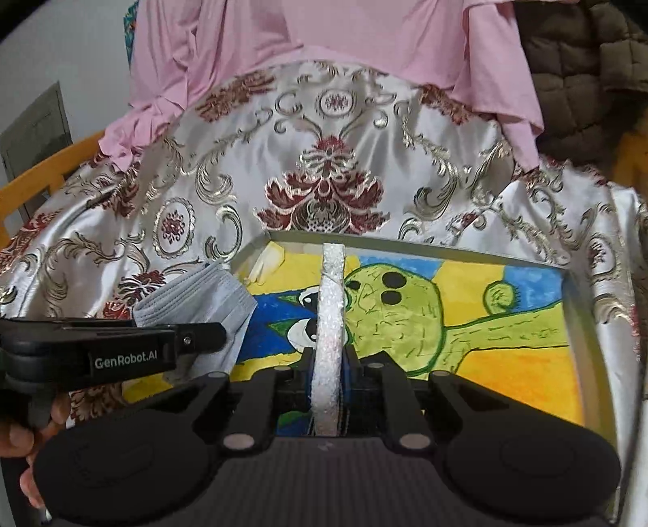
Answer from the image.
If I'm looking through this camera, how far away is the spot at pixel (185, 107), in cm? Approx. 63.4 cm
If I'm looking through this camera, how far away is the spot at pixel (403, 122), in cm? Approx. 36.4 cm
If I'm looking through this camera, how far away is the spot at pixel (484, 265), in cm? Approx. 28.4 cm
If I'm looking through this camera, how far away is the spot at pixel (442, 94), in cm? Approx. 41.8 cm
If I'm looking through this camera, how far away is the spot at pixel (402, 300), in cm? Approx. 28.1 cm
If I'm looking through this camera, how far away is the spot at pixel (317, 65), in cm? Approx. 45.0 cm
